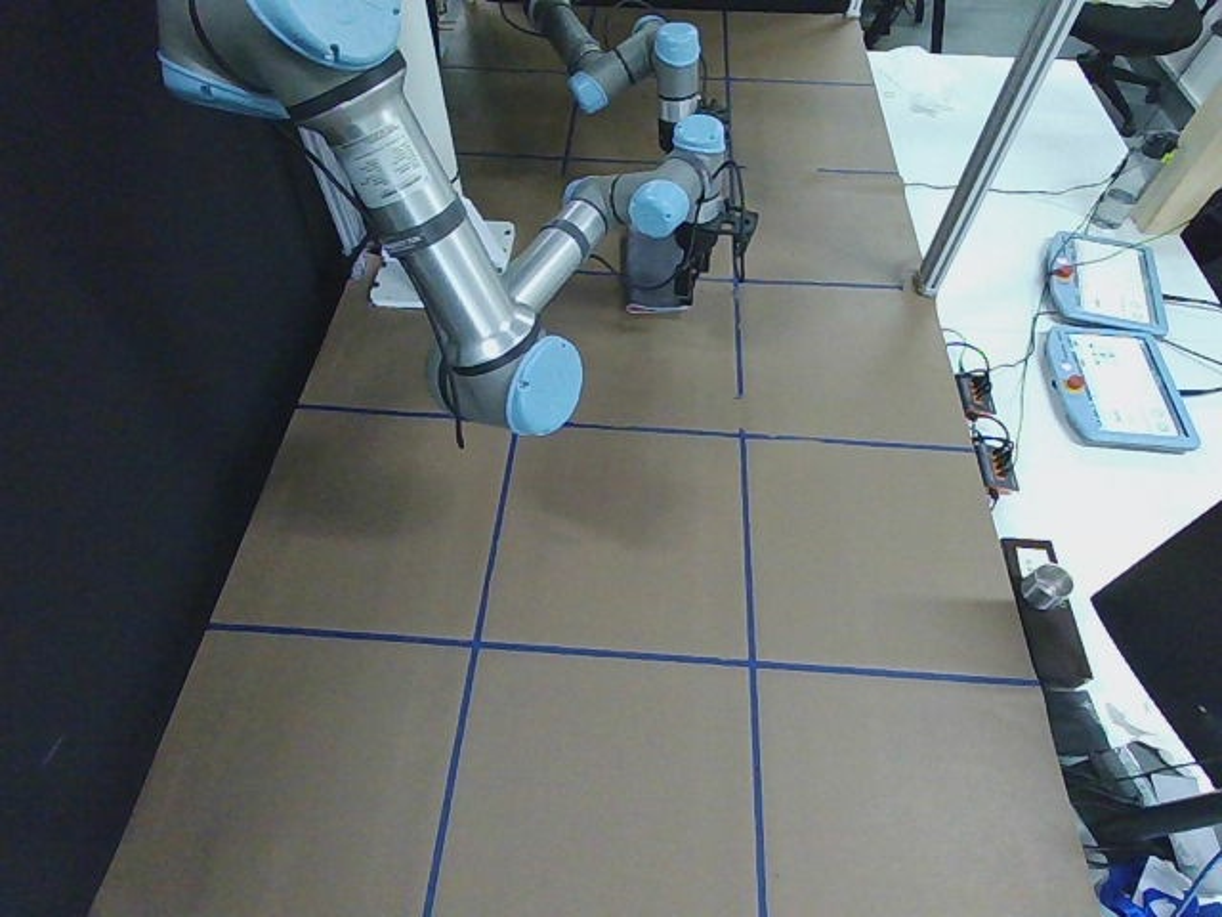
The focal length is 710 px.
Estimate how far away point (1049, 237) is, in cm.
169.4
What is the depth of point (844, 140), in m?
1.78
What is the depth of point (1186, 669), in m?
0.86
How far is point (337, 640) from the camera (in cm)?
102.8
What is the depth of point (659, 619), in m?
1.04
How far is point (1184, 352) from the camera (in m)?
1.50
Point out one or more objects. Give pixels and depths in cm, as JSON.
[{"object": "silver metal cylinder", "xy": [1049, 587], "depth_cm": 109.2}, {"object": "black power strip", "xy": [974, 386], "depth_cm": 138.0}, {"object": "black computer monitor", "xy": [1165, 610], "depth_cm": 88.3}, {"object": "aluminium frame post", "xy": [982, 184], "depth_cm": 121.3}, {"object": "black office chair", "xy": [1119, 44], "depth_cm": 305.8}]
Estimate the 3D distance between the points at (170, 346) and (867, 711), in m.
1.11
